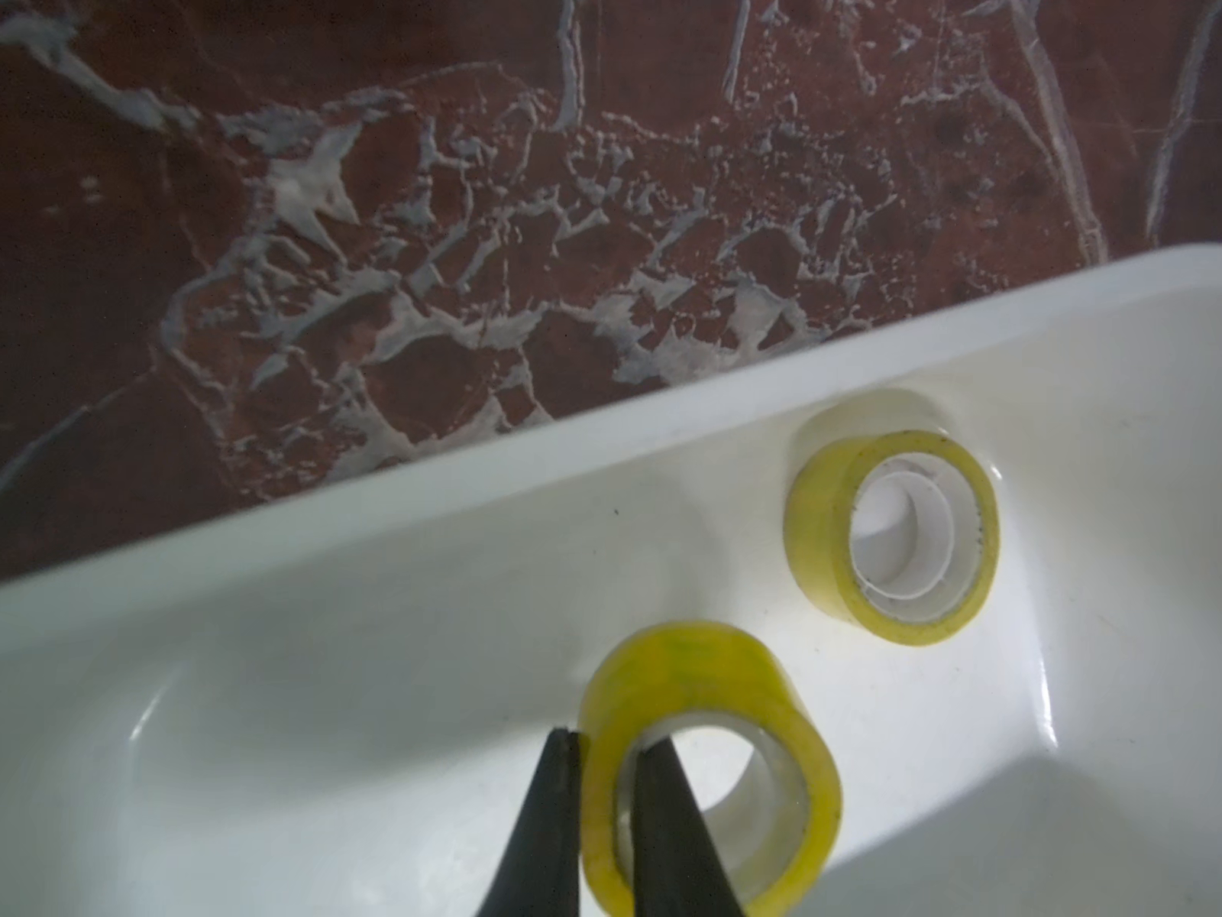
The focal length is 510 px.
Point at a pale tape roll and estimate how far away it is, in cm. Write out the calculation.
Pixel: (909, 581)
Endpoints: (784, 537), (998, 537)
Size in the image = 998 - 784 = 214 px
True size ~ 4.9 cm
Distance from the camera = focal length * true size / size in the image = 510 * 4.9 / 214 = 11.7 cm
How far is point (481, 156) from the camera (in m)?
0.12
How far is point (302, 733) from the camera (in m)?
0.10
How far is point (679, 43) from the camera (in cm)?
12.4
